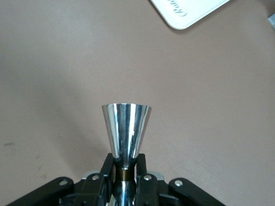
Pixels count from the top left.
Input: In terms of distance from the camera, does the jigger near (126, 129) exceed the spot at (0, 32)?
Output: no
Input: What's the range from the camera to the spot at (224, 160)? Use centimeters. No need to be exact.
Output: roughly 39 centimeters
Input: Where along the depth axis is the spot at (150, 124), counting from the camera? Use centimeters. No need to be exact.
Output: roughly 39 centimeters
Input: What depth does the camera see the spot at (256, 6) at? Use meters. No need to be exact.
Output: roughly 0.44 meters
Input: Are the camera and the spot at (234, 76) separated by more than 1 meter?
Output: no
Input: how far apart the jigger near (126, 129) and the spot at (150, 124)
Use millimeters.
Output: roughly 260 millimeters
